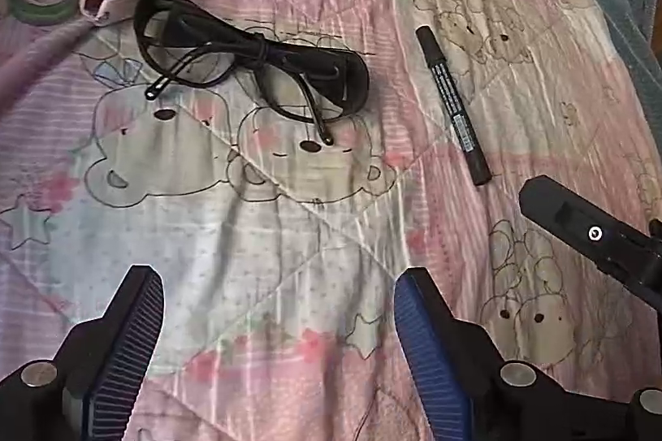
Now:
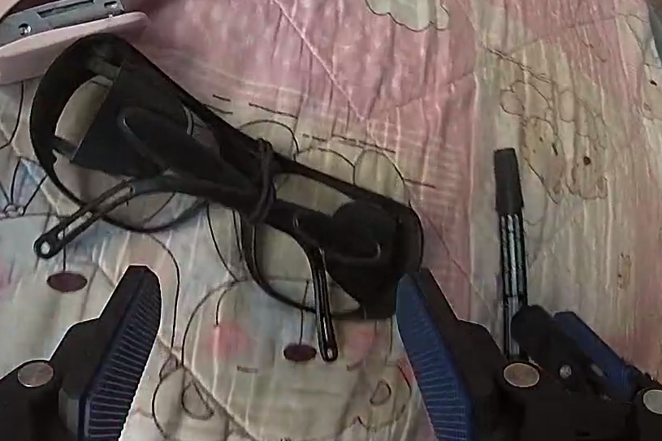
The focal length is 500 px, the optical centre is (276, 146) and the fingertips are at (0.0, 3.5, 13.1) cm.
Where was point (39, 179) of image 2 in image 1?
[138, 67]
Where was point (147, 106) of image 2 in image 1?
[192, 14]
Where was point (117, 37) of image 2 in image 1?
out of view
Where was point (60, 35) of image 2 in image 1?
out of view
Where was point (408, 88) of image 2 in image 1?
[342, 2]
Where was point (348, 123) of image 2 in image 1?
[307, 24]
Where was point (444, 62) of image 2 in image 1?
out of view
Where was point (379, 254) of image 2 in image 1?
[338, 72]
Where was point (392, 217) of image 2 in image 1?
[343, 57]
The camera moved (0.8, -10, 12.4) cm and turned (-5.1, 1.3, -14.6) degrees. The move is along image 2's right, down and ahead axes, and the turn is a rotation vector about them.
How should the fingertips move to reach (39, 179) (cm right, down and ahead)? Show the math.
Same point in image 1: (138, 67)
Lens distortion: significant, but it mostly cancels in the depth
Without the rotation = (138, 67) rotated by (5.1, -1.3, 14.6) degrees = (154, -14)
Disparity in y = -14 - 179 = -193 px
Pixels from centre = -14 - 146 = -160 px
Depth = (focal length · move down - pixels from centre · move ahead) / disparity = (500 · (-10) - (-160) · 12.4) / (-193) = (-5000 - (-1984)) / (-193) = -3016 / (-193) = 15.6 cm
Right of the camera ≈ -8.1 cm
Down from the camera ≈ 1.1 cm
Offset = (right, down, depth) - fingertips = (-8.1, 1.1, 15.6) - (0.0, 3.5, 13.1) = (-8.1, -2.4, 2.5) cm
Would closing now pinch that exact spot? no
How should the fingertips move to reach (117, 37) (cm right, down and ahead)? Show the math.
Same point in image 1: out of view, so can't triangulate
Depth ≈ 14.8 cm
Right of the camera ≈ -5.0 cm
Down from the camera ≈ -3.4 cm
Offset = (right, down, depth) - fingertips = (-5.0, -3.4, 14.8) - (0.0, 3.5, 13.1) = (-5.0, -6.9, 1.7) cm
Would closing now pinch that exact spot? no
